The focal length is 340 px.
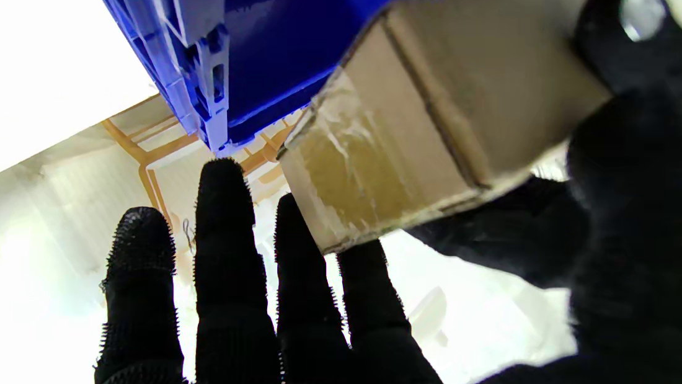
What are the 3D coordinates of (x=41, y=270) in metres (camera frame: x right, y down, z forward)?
(-0.458, 0.120, 0.487)

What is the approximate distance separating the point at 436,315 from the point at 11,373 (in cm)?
69.2

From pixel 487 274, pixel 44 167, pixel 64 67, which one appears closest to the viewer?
pixel 64 67

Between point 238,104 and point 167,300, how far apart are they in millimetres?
193

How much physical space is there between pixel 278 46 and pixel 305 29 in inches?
1.17

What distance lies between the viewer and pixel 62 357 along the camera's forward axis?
18.54 inches

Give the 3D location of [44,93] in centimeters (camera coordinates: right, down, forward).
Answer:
(-27.6, -9.2, 29.3)

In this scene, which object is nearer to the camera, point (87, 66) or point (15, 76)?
point (15, 76)

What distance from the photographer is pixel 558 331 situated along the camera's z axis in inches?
31.24

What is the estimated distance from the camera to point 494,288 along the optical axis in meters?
0.772

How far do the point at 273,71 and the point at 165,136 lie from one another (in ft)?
1.566

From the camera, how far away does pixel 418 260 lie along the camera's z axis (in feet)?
2.396

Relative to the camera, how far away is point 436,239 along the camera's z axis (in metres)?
0.157

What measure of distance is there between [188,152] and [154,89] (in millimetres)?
270

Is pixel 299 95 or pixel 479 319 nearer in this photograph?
pixel 299 95

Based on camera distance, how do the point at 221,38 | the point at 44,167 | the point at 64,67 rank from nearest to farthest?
the point at 221,38
the point at 64,67
the point at 44,167

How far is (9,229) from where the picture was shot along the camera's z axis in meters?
0.466

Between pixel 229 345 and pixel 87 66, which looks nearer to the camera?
pixel 229 345

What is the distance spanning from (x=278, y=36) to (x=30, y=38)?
0.184m

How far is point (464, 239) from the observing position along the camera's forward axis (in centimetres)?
15.5

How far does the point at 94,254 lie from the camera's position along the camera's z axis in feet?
1.755

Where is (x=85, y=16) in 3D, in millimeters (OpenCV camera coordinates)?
(-199, -137, 247)

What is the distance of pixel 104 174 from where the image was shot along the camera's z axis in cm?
58.2
